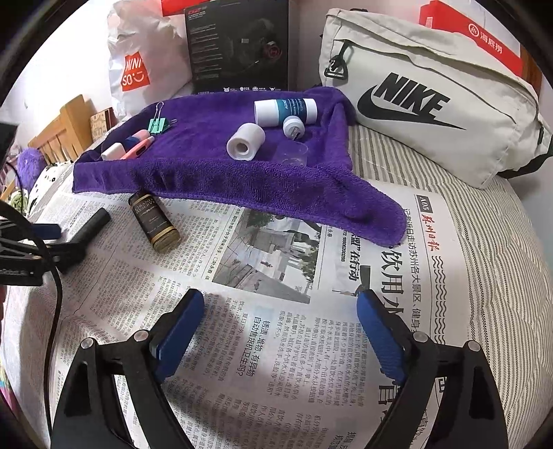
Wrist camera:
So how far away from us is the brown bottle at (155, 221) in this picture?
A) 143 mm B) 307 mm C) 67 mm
A
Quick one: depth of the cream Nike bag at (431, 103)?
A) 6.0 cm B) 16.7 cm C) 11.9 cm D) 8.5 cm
B
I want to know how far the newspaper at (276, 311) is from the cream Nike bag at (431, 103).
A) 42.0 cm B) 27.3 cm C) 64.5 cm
B
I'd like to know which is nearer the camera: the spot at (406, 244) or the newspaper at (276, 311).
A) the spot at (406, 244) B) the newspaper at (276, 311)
B
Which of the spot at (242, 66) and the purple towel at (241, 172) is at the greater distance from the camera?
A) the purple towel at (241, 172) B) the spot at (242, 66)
B
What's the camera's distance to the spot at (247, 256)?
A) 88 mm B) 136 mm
B
